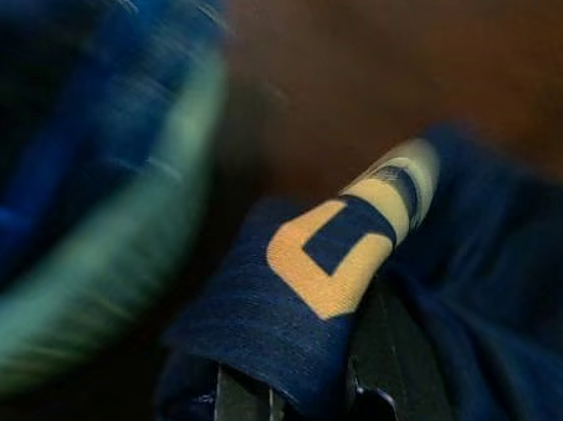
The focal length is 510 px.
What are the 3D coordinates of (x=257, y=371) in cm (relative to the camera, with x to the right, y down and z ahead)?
(-0.3, 2.0, 6.6)

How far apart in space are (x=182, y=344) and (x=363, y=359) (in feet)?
0.084

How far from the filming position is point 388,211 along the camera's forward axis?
0.288ft

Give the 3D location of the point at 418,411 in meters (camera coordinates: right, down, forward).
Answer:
(0.018, 0.026, 0.068)

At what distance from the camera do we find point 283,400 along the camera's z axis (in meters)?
0.067

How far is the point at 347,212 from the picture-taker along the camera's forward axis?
0.083m

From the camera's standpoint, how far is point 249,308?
0.072 meters

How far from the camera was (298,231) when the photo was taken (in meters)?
0.079

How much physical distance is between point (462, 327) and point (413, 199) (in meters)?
0.027

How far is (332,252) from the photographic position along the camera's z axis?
0.077m

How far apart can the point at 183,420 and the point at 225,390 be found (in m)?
0.021

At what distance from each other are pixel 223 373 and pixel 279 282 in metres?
0.015

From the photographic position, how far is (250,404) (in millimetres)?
66

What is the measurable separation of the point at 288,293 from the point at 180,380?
0.073ft

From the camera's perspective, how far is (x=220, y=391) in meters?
0.067

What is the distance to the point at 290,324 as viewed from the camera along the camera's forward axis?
71mm

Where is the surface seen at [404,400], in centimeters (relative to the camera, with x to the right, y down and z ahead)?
(1.6, 2.5, 6.8)
